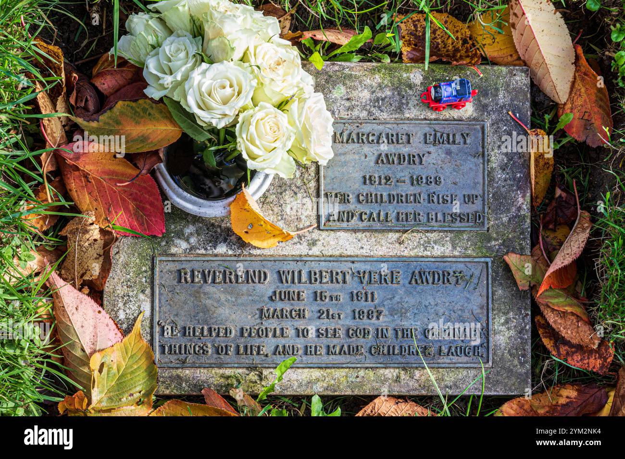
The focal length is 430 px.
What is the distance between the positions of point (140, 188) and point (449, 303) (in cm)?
184

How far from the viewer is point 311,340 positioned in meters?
2.46

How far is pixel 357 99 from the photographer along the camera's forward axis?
249 centimetres

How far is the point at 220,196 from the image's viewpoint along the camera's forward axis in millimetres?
2318

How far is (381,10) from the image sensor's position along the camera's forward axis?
2646 millimetres

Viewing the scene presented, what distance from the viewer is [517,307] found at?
252 cm

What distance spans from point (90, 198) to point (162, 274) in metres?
0.56

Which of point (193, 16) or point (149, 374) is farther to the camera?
point (149, 374)

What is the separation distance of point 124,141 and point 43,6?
1.11m

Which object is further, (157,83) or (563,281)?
(563,281)

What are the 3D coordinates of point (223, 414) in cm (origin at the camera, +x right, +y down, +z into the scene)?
(-46, 95, 221)

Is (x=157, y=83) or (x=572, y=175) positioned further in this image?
(x=572, y=175)

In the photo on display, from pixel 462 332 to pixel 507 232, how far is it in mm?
644

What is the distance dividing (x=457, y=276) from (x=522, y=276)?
1.25 ft

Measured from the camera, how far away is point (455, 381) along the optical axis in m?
2.49

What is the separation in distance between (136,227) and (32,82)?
947 mm

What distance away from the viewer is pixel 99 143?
2248 mm

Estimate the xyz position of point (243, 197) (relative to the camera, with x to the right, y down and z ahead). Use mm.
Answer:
(-345, -160, 2141)

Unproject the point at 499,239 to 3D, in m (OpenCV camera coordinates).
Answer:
(1.10, 0.06, 2.52)

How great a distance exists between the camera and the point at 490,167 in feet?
8.27

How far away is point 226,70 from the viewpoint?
1.79 meters
